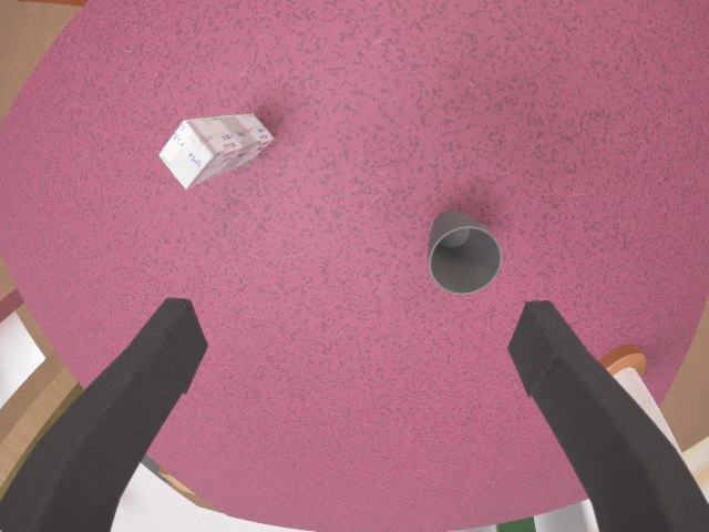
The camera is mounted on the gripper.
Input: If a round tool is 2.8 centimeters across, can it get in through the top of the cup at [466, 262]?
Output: yes
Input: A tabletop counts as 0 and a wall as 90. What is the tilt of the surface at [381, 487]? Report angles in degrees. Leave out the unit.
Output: 0
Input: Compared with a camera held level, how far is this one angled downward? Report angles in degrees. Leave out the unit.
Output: 61
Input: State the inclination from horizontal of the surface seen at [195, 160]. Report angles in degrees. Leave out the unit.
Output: 0
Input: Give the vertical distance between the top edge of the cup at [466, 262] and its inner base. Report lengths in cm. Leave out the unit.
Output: 5.3
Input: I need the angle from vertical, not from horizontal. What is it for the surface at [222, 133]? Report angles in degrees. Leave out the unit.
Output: 0
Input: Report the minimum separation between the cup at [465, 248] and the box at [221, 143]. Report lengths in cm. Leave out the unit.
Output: 12.6
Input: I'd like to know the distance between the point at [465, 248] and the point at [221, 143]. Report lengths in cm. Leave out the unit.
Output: 18.1
